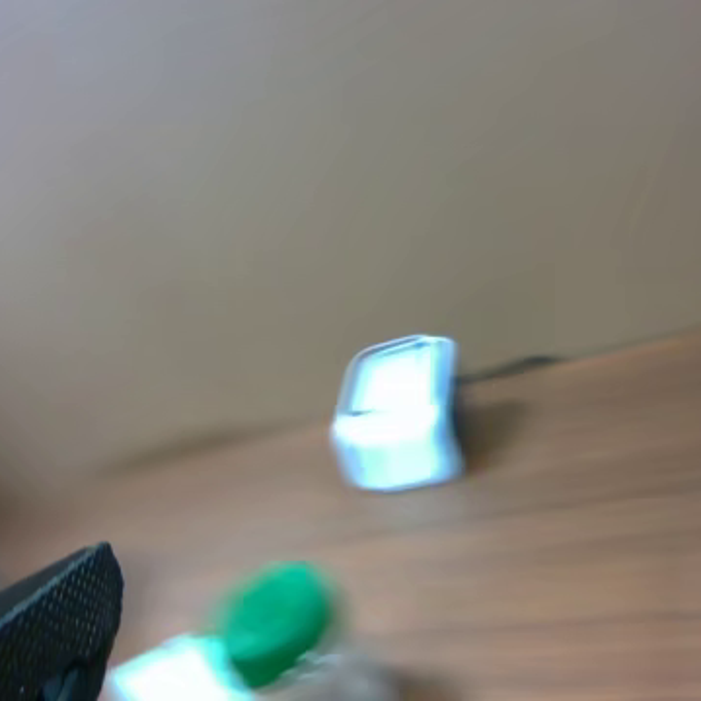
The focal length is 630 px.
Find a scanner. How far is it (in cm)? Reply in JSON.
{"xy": [398, 413], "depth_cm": 52.8}
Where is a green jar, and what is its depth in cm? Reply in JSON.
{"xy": [275, 612], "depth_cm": 31.1}
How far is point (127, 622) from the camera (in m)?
0.52
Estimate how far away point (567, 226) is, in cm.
58.4
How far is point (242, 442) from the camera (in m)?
0.79
